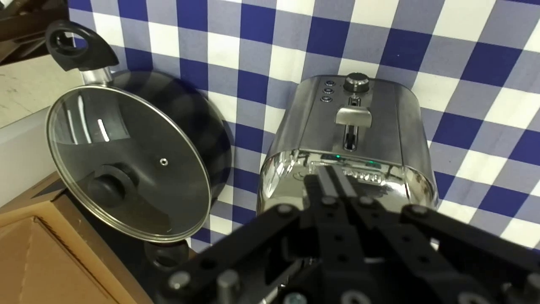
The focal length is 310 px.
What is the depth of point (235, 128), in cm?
47.2
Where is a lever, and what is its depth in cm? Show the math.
Location: (353, 116)
Endpoints: (336, 114), (371, 117)
Span in the image = √((371 − 336)² + (117 − 114)²) = 35 px
Real span ≈ 2.8 cm
Distance = focal length × real span ÷ span in the image = 310 × 2.8 ÷ 35 = 24.8 cm
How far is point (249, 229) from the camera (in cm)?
10.6
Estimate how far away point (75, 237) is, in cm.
75.0
